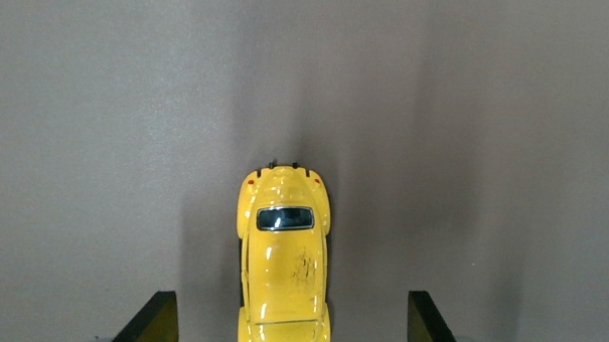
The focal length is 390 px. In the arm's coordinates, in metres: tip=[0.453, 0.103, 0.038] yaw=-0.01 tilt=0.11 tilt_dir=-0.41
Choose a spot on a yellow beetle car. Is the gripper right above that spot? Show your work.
Yellow beetle car: pixel (282, 284)
Where the gripper would land: (293, 295)
Offset right in the image ≈ -0.005 m
Offset up in the image ≈ 0.005 m
Image right, in the arm's axes = (cos(yaw), sin(yaw)) = (cos(-0.01), sin(-0.01)) = (1.000, -0.010)
Image up, in the arm's axes = (-sin(yaw), cos(yaw)) = (0.010, 1.000)
Move = offset right * image right + offset up * image up = -0.005 * (1.000, -0.010) + 0.005 * (0.010, 1.000) = (-0.005, 0.005) m
Target = tip + move = (0.453, 0.103) + (-0.005, 0.005) = (0.448, 0.108) m
Length of the move = sqrt((-0.005)^2 + 0.005^2) = 0.007 m
Lined up (within 0.02 m)? 0.007 < 0.02, so yes
